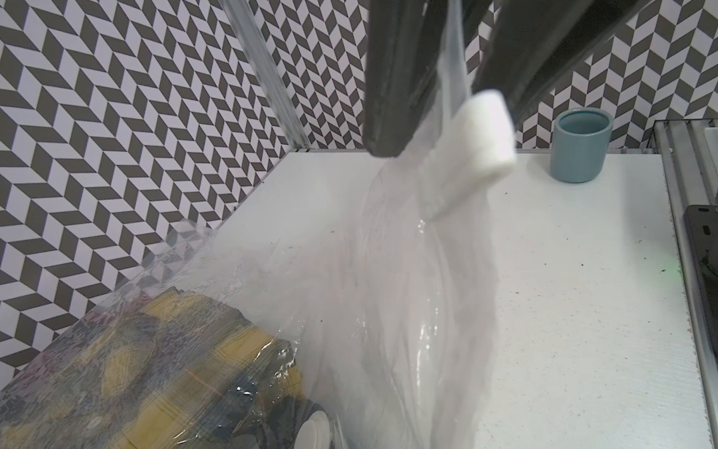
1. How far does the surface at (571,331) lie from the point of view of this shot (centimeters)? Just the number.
30.0
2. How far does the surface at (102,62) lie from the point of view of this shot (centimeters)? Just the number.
53.9
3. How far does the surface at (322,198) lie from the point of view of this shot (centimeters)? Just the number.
60.9
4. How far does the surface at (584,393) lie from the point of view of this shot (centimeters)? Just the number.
25.9
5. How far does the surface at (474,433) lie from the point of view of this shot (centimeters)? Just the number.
25.8
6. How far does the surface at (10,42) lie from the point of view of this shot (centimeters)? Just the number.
46.7
